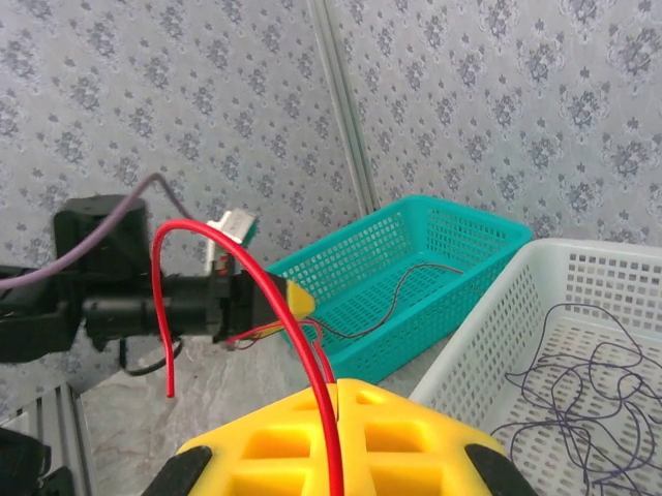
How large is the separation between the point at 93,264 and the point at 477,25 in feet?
1.955

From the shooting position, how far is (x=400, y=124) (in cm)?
81.3

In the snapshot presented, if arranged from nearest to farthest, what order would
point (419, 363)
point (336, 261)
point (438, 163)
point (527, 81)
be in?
point (419, 363)
point (527, 81)
point (336, 261)
point (438, 163)

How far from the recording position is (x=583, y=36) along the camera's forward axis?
49.5 centimetres

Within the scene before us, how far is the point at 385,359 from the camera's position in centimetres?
49.4

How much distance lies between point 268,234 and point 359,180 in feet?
0.857

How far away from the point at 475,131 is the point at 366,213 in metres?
0.381

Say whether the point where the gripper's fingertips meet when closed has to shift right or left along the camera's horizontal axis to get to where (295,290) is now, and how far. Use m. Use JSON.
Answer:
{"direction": "left", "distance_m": 0.036}

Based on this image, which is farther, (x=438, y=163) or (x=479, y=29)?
(x=438, y=163)

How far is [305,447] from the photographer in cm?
7.1

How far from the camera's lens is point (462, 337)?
1.331 ft

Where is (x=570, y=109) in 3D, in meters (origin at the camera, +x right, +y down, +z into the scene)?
(0.326, -0.191, 0.547)

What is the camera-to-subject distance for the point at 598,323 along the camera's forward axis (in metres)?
0.485

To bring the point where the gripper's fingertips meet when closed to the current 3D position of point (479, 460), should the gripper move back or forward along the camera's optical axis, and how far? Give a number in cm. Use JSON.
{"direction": "back", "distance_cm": 3.5}

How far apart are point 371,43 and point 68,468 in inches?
33.14

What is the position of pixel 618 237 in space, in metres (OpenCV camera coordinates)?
(0.414, -0.016, 0.580)

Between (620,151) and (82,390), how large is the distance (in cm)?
93.7

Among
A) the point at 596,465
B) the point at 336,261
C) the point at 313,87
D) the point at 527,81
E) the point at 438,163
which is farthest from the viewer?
the point at 313,87

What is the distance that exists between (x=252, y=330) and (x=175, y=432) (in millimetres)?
288

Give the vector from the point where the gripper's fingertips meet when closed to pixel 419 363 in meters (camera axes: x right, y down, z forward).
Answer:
(0.113, 0.115, 0.436)

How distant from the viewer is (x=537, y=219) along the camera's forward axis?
67.0 cm

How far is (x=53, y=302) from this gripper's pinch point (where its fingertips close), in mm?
321

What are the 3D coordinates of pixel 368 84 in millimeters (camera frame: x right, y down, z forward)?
(75, -338, 829)

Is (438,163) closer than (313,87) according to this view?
Yes

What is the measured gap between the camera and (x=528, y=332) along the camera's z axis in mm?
496

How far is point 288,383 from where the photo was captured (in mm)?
562

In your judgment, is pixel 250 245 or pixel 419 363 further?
pixel 250 245
